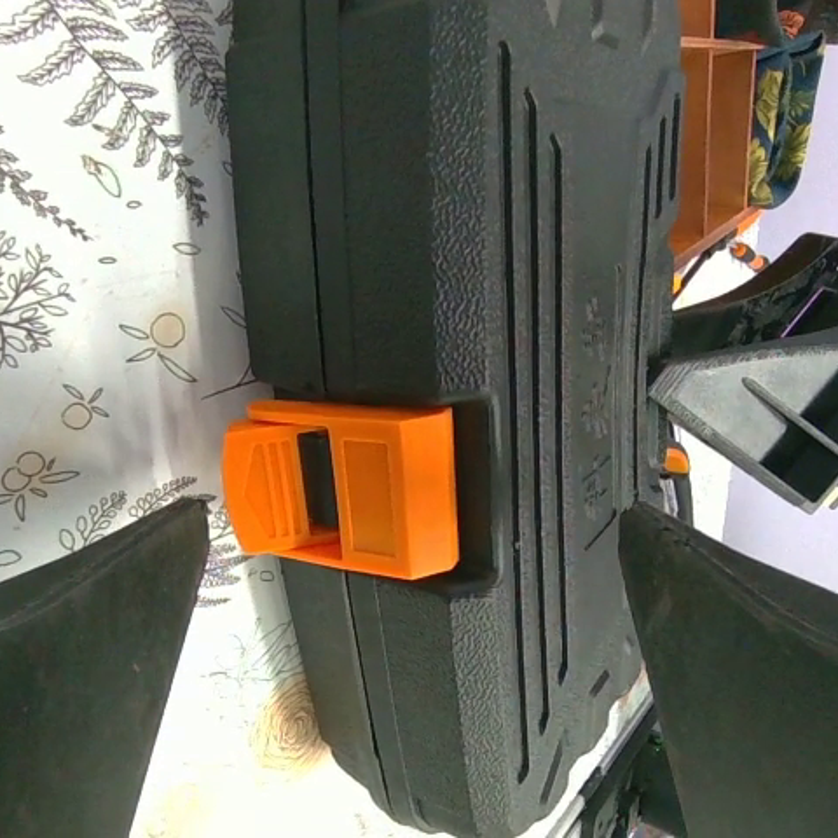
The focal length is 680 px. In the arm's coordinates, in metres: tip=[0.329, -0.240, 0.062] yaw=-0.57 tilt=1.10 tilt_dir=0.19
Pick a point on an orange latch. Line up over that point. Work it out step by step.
Orange latch: at (393, 454)
Where the gripper would land: (410, 512)
Offset right in the picture: about -0.010 m
Offset up in the picture: about 0.016 m
Picture right, in the arm's axes = (cos(yaw), sin(yaw)) = (cos(-0.57), sin(-0.57)) = (0.842, -0.540)
Picture up, in the arm's axes = (-sin(yaw), cos(yaw)) = (0.540, 0.842)
Move = offset right * picture right + offset up * picture up = -0.010 * (0.842, -0.540) + 0.016 * (0.540, 0.842) = (0.000, 0.019) m
New position = tip + move = (0.329, -0.240) + (0.000, 0.019) = (0.329, -0.221) m
Distance to move = sqrt(0.000^2 + 0.019^2) = 0.019 m
Lined up before the move (within 0.02 m)? 0.019 < 0.02, so yes
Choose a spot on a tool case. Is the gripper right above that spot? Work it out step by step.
Tool case: at (454, 166)
Where the gripper would land: (410, 512)
Offset right in the picture: about -0.003 m
Offset up in the picture: about 0.070 m
Picture right, in the arm's axes = (cos(yaw), sin(yaw)) = (cos(-0.57), sin(-0.57)) = (0.842, -0.540)
Picture up, in the arm's axes = (-sin(yaw), cos(yaw)) = (0.540, 0.842)
Move = offset right * picture right + offset up * picture up = -0.003 * (0.842, -0.540) + 0.070 * (0.540, 0.842) = (0.035, 0.061) m
New position = tip + move = (0.329, -0.240) + (0.035, 0.061) = (0.364, -0.179) m
Distance to move = sqrt(0.035^2 + 0.061^2) = 0.070 m
Lined up (within 0.02 m)? 0.070 >= 0.02, so no
